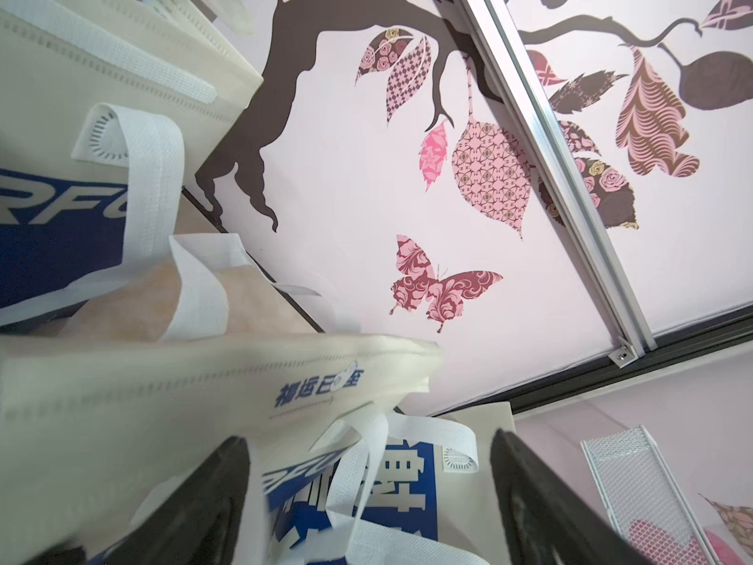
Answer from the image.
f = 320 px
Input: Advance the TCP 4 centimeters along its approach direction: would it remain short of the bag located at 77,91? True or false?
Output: True.
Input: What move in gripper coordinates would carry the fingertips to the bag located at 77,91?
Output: Move 12.8 centimeters to the left, 9.2 centimeters up and 9.2 centimeters forward.
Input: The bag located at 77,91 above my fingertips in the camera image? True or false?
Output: True.
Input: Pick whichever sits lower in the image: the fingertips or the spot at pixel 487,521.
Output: The spot at pixel 487,521 is lower in the image.
